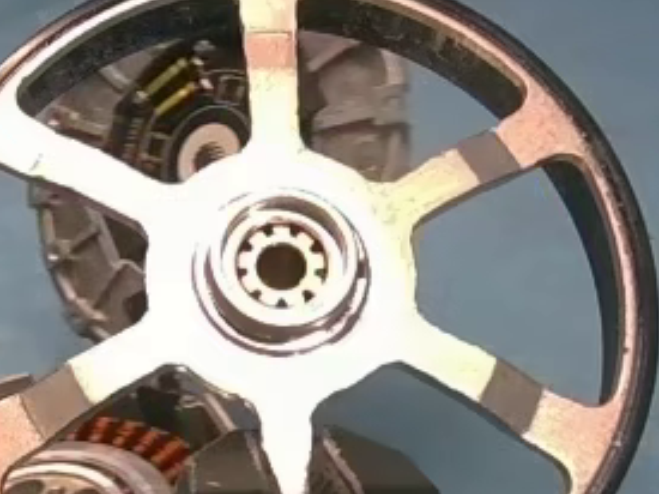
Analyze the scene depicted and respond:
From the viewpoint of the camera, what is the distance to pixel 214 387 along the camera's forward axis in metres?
0.10

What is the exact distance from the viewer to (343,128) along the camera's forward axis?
0.16 metres

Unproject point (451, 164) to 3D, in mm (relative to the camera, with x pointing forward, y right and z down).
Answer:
(110, 13, -9)

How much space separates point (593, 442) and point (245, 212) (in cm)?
4.4

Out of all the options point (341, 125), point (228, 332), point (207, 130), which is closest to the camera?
point (228, 332)

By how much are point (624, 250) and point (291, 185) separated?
3.7 cm

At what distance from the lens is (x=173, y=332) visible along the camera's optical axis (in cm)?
10.2

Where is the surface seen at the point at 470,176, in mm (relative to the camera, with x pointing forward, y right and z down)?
(110, 15, -7)

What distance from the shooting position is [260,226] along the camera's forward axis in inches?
4.14

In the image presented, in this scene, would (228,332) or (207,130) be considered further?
(207,130)

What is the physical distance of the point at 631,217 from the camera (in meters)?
0.11

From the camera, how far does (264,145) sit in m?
0.11

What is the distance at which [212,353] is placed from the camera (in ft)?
0.34

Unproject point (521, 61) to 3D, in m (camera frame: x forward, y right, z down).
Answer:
(0.112, 0.021, -0.020)

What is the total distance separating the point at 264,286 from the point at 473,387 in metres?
0.02

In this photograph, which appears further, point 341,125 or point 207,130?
point 207,130

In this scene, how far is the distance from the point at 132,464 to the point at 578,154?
0.324ft

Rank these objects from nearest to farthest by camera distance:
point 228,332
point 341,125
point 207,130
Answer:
point 228,332
point 341,125
point 207,130

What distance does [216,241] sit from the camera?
0.10 meters

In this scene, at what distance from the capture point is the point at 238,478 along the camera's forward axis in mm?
83

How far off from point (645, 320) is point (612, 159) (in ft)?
0.06
